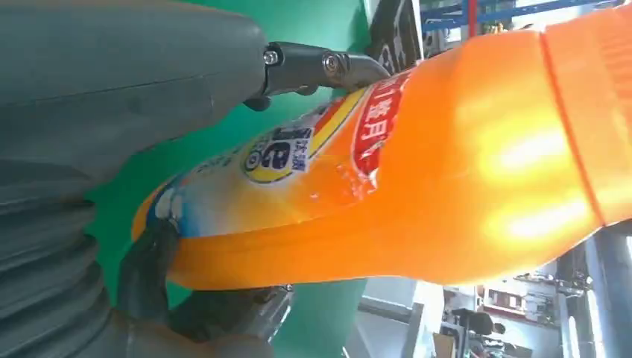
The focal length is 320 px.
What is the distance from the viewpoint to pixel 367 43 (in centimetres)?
76.1

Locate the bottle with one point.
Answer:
[417,165]

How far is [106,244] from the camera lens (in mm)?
262

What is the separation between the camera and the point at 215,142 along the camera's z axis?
361mm
